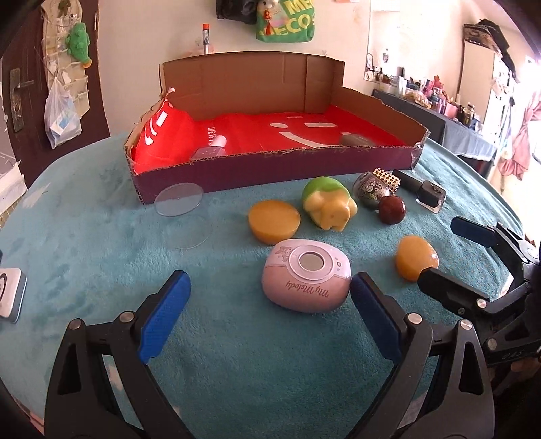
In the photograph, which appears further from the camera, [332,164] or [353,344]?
[332,164]

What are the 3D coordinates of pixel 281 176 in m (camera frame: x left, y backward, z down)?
(-0.013, -0.204, -0.038)

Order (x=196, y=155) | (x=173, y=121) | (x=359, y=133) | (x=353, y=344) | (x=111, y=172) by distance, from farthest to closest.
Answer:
(x=359, y=133) → (x=173, y=121) → (x=111, y=172) → (x=196, y=155) → (x=353, y=344)

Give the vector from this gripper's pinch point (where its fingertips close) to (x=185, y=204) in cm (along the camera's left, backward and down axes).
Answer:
(5.5, -0.2, -4.2)

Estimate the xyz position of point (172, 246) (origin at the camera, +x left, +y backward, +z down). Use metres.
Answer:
(0.073, -0.144, 0.023)

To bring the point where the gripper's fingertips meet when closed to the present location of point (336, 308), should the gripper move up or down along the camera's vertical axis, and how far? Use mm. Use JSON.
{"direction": "down", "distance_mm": 21}

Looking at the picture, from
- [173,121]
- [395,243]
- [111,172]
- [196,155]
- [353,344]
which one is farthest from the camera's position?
[173,121]

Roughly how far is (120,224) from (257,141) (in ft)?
0.669

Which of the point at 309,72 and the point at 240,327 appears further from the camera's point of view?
the point at 309,72

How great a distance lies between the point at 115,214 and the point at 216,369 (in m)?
0.172

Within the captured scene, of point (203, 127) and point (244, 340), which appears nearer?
point (244, 340)

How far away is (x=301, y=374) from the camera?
82 mm

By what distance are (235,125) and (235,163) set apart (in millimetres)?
192

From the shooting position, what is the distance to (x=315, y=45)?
93.9 centimetres

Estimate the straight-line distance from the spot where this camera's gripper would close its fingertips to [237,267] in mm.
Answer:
21

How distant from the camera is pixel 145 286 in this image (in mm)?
116

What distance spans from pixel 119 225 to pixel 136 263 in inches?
2.19

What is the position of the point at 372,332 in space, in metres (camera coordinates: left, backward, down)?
(-0.048, -0.077, 0.054)

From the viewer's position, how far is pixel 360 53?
0.997 m

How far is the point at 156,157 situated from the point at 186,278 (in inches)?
6.31

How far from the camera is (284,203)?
161 mm

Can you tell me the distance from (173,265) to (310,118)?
38.6cm

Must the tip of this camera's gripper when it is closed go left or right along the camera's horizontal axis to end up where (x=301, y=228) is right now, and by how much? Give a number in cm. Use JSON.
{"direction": "right", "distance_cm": 2.6}

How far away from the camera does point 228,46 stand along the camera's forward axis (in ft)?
2.854

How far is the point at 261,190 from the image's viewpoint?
0.653 ft

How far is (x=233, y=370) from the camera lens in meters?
0.083

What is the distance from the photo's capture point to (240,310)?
0.111 meters
